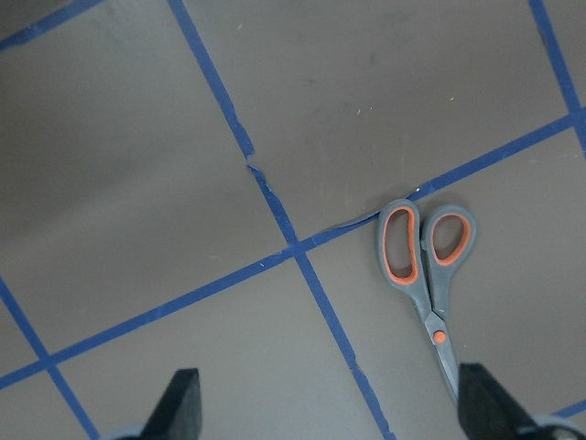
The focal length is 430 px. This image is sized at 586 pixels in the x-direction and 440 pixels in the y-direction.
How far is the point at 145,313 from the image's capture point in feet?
1.174

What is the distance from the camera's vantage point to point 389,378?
14.42 inches

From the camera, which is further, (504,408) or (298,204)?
(298,204)

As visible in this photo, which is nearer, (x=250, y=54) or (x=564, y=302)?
(x=250, y=54)

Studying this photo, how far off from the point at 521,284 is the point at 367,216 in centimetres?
14.1

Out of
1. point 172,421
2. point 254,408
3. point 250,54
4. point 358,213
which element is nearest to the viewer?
point 172,421

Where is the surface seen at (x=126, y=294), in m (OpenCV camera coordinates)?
(-0.140, 0.061, 0.355)

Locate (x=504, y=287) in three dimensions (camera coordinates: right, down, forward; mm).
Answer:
(173, 54, 350)

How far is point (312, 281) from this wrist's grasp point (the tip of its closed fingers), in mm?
191

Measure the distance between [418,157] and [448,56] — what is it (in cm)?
7.7

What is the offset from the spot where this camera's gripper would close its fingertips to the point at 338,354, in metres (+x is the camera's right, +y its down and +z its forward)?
(0.025, 0.055, 0.203)

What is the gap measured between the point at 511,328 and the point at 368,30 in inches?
10.53

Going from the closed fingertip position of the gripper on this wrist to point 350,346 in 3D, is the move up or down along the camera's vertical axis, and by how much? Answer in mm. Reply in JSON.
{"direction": "down", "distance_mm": 48}

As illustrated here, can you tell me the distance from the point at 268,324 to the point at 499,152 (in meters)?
0.231

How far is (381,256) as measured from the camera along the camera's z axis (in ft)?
1.105

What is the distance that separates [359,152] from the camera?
1.087 ft

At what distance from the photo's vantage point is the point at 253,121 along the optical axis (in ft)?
1.075

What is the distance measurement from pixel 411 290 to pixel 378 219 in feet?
0.210

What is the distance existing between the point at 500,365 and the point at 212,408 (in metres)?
0.252

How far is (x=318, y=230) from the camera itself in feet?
1.126

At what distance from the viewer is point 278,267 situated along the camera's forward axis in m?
0.349

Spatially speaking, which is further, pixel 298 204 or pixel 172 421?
pixel 298 204

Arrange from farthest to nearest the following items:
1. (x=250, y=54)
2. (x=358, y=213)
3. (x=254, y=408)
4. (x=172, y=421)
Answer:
(x=254, y=408), (x=358, y=213), (x=250, y=54), (x=172, y=421)

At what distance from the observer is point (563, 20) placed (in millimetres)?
311

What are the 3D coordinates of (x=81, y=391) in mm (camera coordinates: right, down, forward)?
(-187, 149, 372)

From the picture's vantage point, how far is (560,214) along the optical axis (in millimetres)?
338

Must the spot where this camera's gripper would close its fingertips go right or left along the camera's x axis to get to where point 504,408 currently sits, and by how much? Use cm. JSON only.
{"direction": "right", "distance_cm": 4.5}
